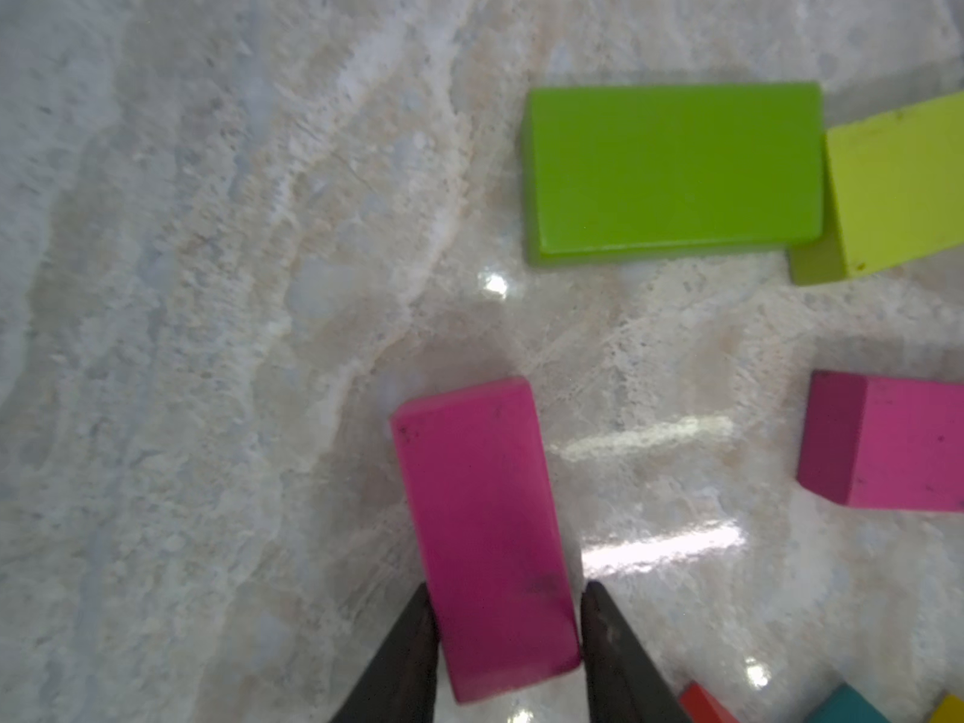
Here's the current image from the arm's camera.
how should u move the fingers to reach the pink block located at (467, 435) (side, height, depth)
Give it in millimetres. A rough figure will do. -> 9 to the left, then 41 up, then 3 forward
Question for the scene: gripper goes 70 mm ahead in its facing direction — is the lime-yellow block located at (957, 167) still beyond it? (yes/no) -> no
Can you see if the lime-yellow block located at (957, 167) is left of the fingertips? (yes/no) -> no
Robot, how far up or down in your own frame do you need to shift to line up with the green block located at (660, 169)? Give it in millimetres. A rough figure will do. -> 85 up
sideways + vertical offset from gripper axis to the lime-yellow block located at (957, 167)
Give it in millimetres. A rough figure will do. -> 94 to the right, then 85 up
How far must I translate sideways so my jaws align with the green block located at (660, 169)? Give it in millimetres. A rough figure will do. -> 29 to the right
